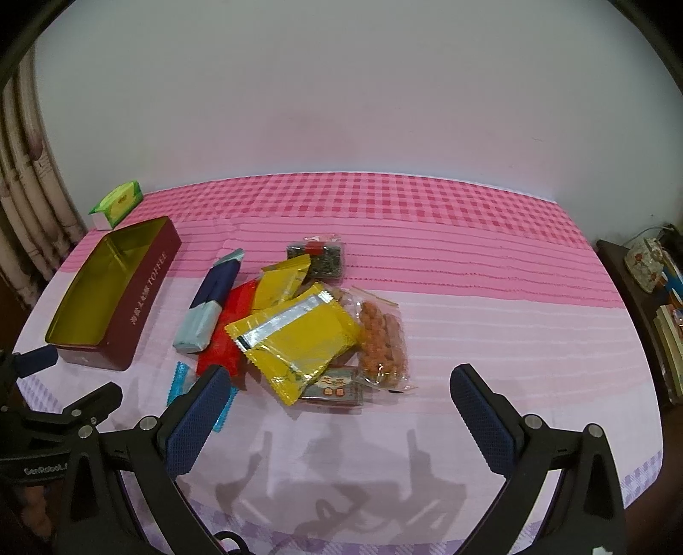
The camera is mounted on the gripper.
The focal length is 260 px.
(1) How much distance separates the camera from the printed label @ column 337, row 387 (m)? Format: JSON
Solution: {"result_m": 0.185}
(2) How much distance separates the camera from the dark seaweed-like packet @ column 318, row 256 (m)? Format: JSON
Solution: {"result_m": 0.265}
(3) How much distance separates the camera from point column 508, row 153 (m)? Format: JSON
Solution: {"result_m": 0.385}
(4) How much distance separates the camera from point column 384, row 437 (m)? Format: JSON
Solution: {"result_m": 0.177}
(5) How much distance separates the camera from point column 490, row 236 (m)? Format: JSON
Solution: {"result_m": 0.329}
